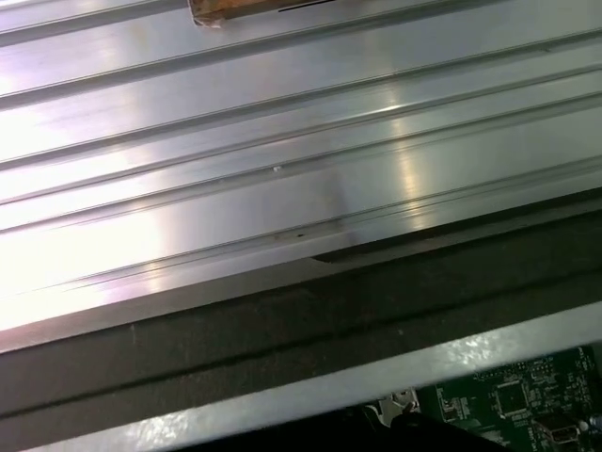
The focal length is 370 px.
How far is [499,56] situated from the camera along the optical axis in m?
0.24

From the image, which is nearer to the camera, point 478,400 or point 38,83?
point 478,400

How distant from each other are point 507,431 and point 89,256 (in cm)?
26.0

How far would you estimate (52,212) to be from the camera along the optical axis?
22.6 centimetres

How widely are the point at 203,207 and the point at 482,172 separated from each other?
7.07 inches

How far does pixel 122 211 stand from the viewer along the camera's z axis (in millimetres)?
229

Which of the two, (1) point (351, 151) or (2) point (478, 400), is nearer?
(2) point (478, 400)

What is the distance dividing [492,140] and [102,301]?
268mm

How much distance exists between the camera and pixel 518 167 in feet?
0.79

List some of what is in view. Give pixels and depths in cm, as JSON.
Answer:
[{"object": "ribbed metal table", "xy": [283, 141], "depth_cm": 23.2}]

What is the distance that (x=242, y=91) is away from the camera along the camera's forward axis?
23.0 centimetres

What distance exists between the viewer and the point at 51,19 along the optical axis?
227 mm

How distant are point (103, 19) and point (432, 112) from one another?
21.3cm

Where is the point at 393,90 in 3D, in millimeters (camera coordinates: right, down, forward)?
(59, -88, 235)

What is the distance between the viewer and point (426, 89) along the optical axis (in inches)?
9.29

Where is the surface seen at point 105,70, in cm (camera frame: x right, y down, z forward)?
(-12.0, -9.9, 22.6)

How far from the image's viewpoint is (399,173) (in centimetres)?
23.8
